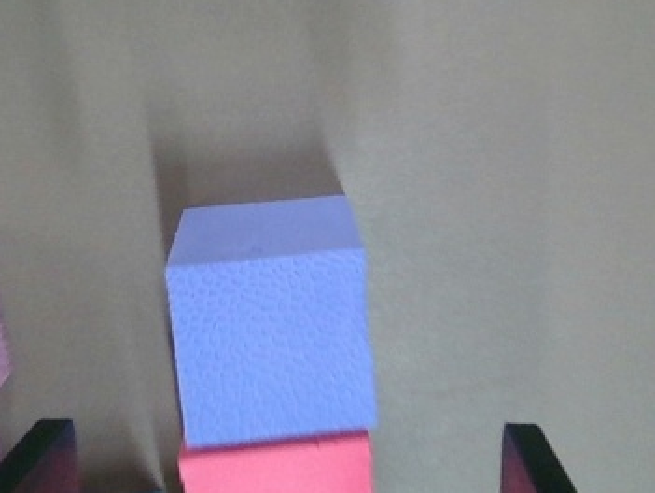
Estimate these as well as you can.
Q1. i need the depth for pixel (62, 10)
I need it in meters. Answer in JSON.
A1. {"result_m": 0.24}

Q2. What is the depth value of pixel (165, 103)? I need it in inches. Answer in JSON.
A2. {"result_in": 10}

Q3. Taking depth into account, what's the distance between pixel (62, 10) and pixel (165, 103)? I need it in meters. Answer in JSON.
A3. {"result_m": 0.05}

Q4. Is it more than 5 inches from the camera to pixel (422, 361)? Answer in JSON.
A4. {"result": true}

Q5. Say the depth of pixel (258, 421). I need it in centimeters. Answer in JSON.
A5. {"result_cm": 22}

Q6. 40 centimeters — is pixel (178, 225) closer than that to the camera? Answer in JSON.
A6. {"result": true}

